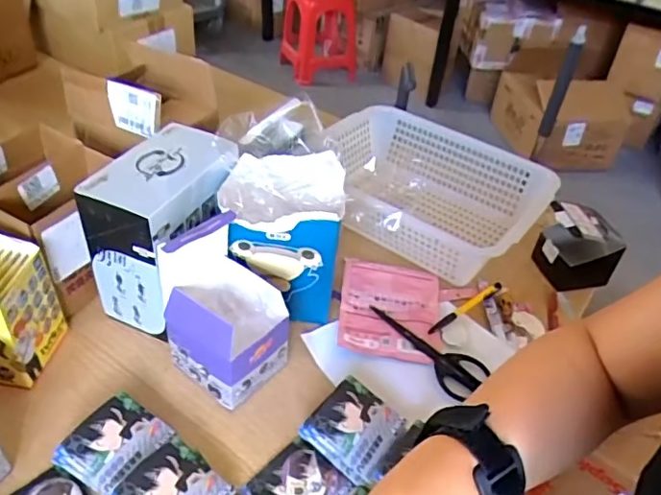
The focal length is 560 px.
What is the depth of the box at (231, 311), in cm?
60.9
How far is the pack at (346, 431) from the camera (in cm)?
59.1
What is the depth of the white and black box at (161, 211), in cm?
68.2
